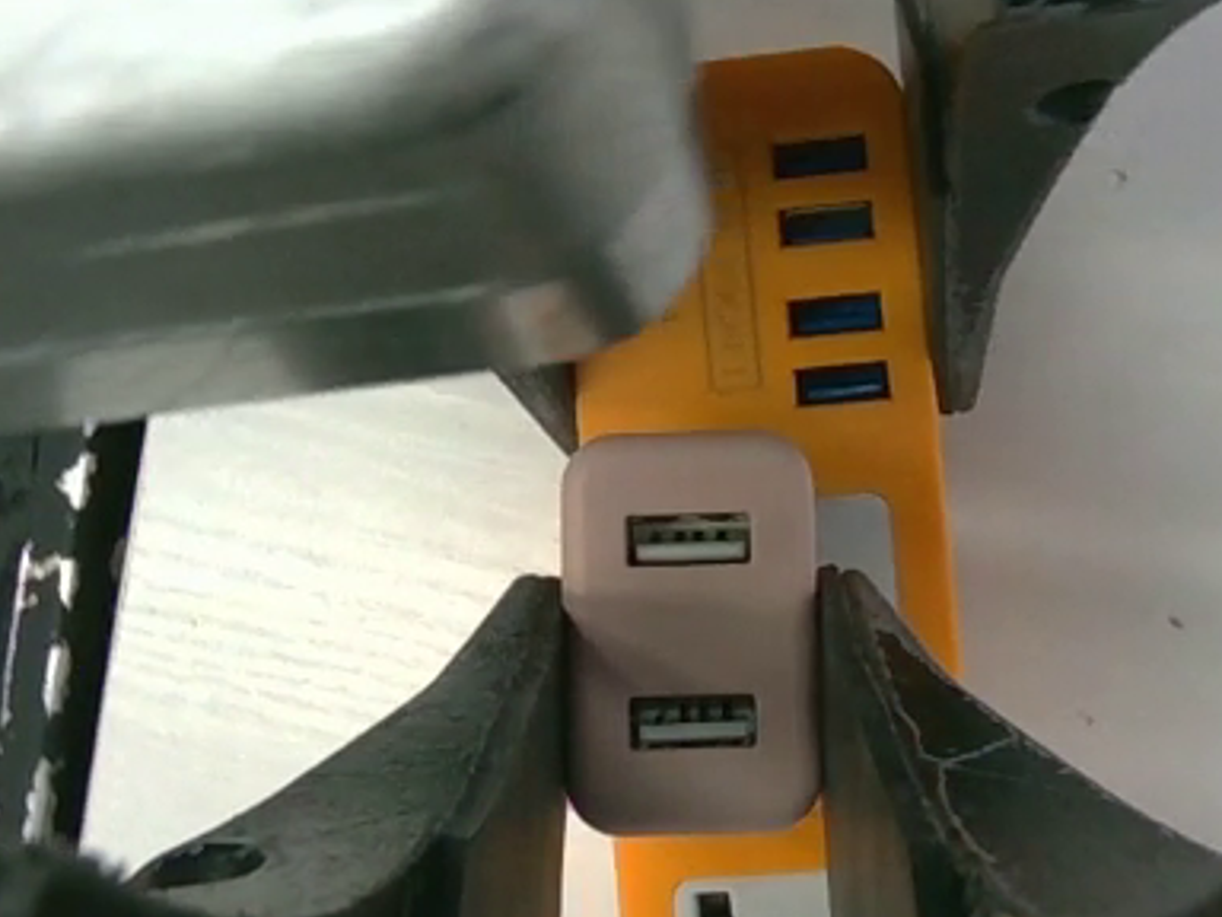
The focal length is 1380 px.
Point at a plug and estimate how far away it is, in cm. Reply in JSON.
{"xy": [692, 507], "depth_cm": 13.9}
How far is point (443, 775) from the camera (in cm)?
8.9
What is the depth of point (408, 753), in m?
0.09
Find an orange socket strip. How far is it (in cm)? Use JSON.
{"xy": [711, 370], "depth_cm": 18.5}
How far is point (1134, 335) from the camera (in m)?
0.22
